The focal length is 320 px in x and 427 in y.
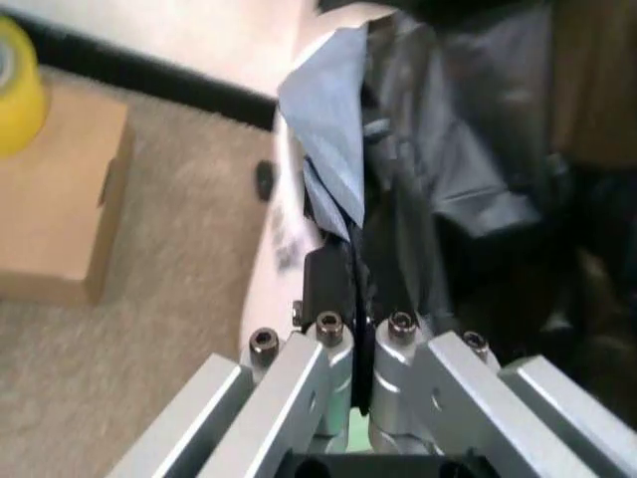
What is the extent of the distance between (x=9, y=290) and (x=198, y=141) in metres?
0.264

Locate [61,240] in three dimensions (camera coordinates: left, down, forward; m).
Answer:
(0.253, 0.001, 0.313)

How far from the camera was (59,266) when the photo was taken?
0.997ft

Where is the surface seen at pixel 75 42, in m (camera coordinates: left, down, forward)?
(0.326, -0.198, 0.426)

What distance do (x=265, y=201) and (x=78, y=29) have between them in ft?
0.976

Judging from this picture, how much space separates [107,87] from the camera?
1.529ft

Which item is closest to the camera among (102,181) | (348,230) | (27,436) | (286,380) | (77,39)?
(286,380)

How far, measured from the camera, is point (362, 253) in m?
0.120

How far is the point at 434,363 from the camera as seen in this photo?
76 mm

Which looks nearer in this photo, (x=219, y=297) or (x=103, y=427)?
(x=103, y=427)

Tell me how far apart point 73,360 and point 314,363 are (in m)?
0.365

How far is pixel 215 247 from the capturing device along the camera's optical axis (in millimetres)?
441

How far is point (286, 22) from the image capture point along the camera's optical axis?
0.440 meters

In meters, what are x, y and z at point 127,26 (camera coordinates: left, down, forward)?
(0.252, -0.212, 0.422)

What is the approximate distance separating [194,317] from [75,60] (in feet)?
1.047

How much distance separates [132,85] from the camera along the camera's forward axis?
18.59 inches

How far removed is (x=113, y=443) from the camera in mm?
316

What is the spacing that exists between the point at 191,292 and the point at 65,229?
140 millimetres

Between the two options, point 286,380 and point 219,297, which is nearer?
point 286,380

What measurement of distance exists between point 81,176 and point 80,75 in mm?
183

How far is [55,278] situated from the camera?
30.3cm

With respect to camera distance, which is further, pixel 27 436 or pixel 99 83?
pixel 99 83

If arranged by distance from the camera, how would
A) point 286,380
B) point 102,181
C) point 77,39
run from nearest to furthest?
point 286,380 < point 102,181 < point 77,39
